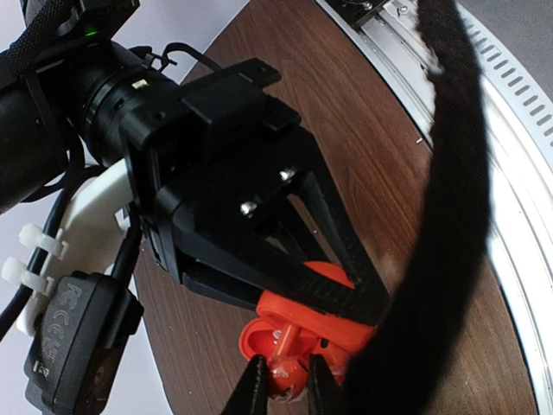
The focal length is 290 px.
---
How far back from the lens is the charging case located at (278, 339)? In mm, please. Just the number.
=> 106
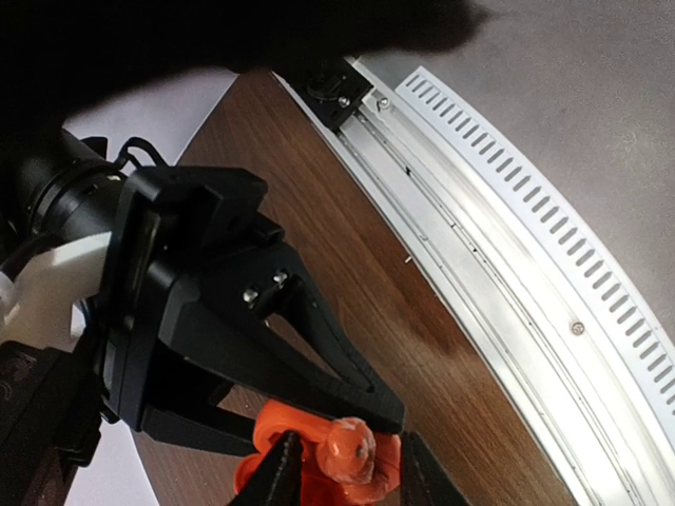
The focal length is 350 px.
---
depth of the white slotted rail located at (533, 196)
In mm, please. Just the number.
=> 254
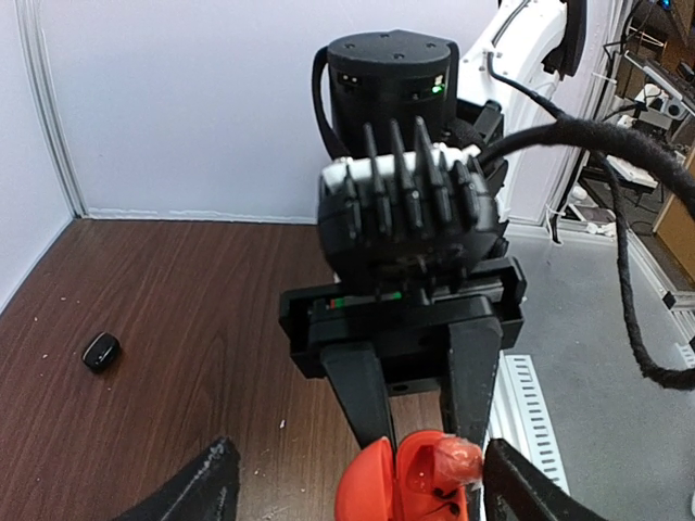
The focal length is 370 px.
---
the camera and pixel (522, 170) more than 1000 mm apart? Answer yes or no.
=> No
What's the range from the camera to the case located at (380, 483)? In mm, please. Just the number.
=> 91
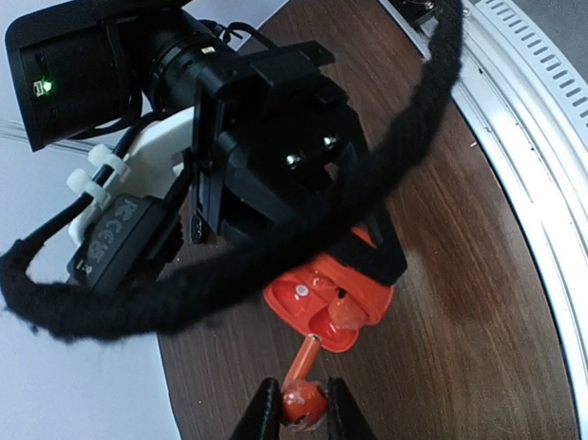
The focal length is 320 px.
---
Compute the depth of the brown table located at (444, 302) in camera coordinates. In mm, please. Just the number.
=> 272
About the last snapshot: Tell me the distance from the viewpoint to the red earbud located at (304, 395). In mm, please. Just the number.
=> 83
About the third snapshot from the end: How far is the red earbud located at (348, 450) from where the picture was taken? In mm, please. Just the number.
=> 83
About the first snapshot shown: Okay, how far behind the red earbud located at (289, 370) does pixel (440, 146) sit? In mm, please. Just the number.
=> 152
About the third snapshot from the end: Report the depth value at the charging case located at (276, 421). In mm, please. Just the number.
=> 94
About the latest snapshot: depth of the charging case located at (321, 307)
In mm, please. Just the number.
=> 136
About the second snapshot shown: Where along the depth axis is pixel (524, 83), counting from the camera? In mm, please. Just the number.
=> 261
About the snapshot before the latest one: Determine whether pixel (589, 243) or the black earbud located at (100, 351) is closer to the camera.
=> black earbud located at (100, 351)
